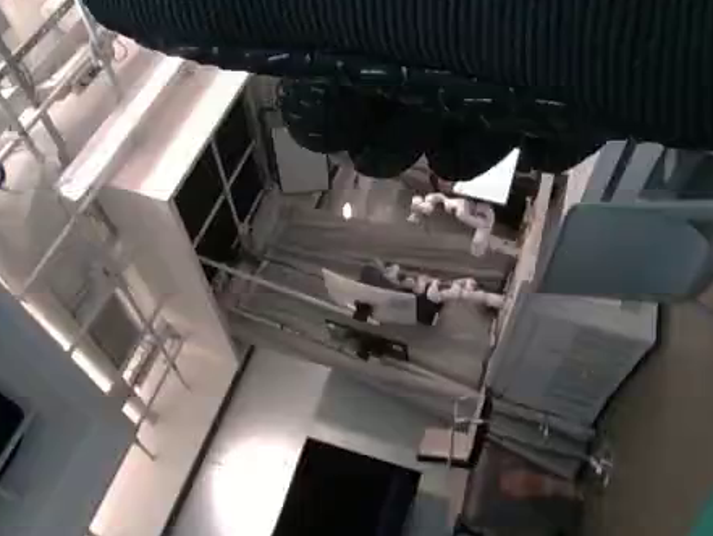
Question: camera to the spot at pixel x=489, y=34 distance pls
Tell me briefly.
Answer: About 69 millimeters from the camera.

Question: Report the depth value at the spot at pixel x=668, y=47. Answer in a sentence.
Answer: Its depth is about 61 millimeters.

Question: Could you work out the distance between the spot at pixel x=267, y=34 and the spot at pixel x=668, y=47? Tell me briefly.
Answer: Somewhere around 48 millimeters.

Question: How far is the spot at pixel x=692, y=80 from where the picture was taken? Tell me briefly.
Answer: Looks like 62 millimeters.

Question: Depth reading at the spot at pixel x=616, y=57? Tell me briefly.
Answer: 64 millimeters, roughly.

